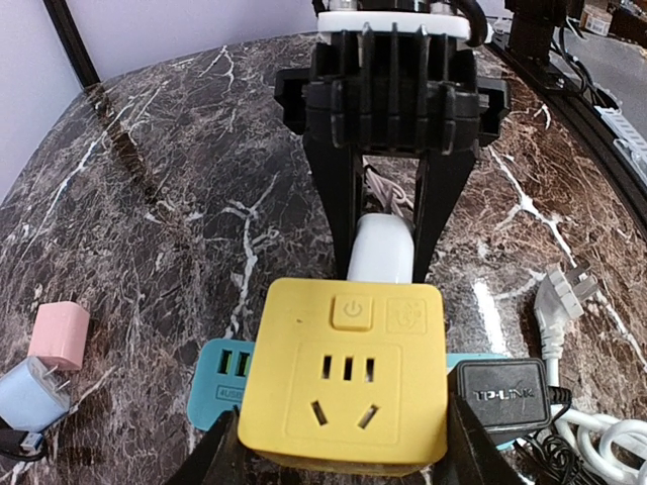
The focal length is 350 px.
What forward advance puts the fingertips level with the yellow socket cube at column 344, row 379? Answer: 9 millimetres.
